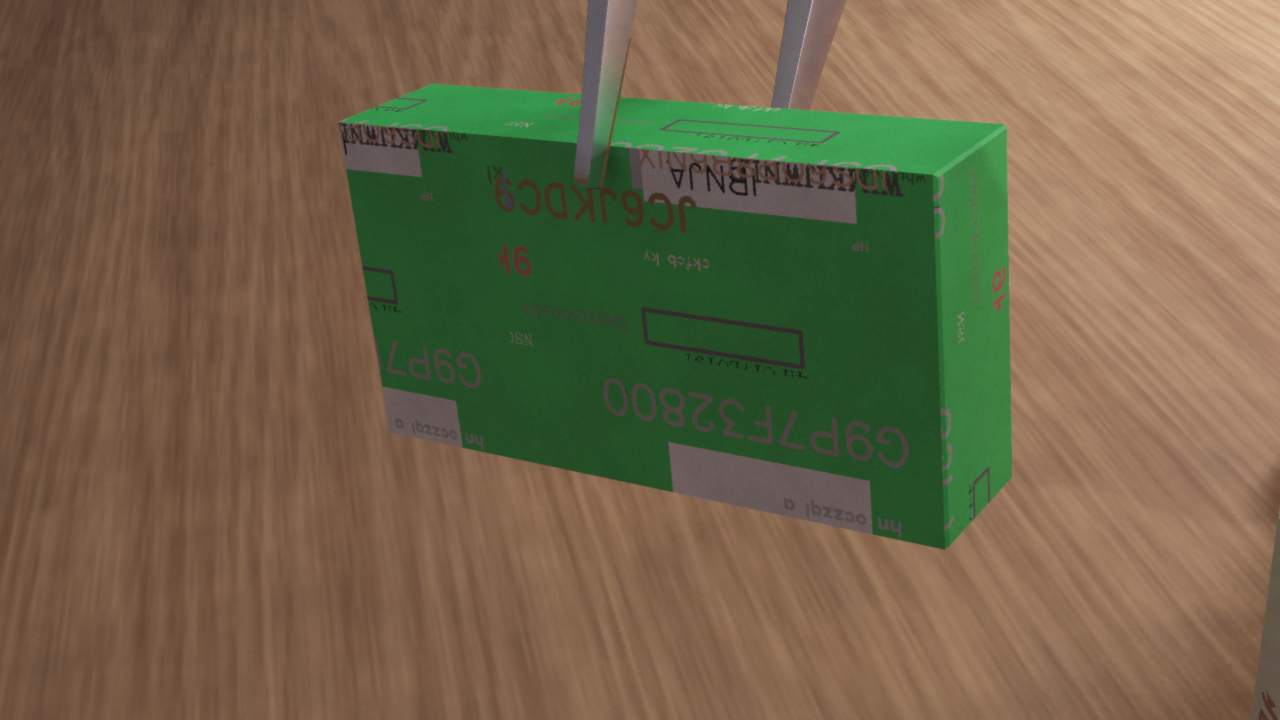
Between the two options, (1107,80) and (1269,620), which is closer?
(1269,620)

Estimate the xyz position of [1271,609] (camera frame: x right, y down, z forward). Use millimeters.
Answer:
(158, 62, 440)

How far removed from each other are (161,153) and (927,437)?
821 millimetres

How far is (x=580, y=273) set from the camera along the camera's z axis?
1.429 ft

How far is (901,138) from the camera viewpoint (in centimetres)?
39.8

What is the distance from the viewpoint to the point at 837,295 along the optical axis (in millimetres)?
396

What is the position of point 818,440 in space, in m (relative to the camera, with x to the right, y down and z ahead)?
(0.042, 0.019, 0.414)

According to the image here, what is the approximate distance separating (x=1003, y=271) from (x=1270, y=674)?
0.128 metres

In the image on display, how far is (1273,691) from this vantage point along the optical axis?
441 mm

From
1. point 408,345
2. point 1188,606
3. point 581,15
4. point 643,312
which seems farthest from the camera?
point 581,15

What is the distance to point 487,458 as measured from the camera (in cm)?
77.3

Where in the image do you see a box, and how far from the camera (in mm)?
[698,299], 418 mm

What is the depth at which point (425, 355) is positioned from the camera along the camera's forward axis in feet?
1.565

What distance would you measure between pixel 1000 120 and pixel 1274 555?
0.664 m

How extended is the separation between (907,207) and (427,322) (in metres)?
0.150

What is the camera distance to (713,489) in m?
0.438

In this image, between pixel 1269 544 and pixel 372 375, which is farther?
pixel 372 375

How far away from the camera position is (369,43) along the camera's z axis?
1.276 m
